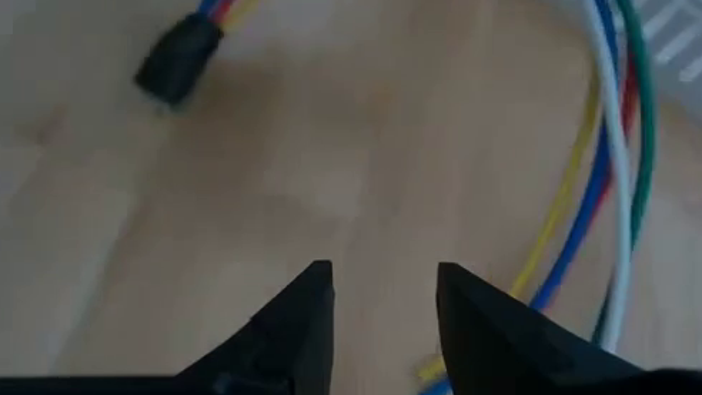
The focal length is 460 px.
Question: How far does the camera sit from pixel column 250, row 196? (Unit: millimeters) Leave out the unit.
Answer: 196

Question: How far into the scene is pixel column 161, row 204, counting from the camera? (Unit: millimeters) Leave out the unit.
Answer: 187

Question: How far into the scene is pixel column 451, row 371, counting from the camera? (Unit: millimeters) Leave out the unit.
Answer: 90

